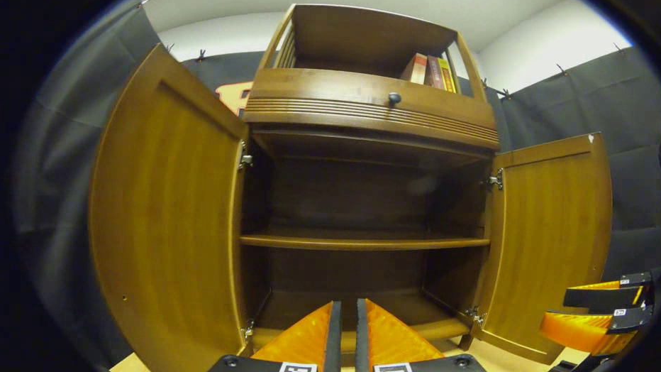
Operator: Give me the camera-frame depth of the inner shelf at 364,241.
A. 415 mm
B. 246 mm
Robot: A. 415 mm
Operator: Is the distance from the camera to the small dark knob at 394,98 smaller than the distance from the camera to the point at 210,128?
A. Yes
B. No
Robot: B. No
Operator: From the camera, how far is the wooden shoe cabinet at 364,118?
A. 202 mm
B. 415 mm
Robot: B. 415 mm
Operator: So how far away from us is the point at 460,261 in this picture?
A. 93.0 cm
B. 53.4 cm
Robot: B. 53.4 cm
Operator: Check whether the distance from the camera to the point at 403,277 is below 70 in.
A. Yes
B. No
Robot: A. Yes
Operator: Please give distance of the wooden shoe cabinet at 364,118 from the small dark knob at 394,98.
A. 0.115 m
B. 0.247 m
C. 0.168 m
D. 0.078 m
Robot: D. 0.078 m
